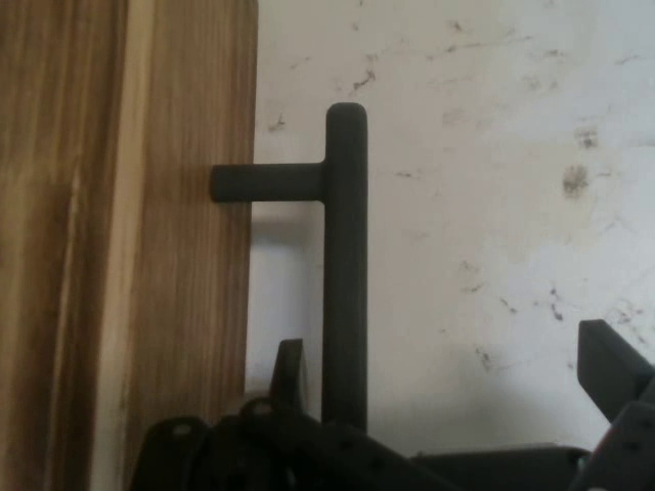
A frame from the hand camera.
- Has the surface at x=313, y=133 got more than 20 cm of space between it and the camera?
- yes
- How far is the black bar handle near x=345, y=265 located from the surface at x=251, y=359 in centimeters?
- 9.2 cm
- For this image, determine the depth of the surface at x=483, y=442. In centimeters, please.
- 25.4 cm
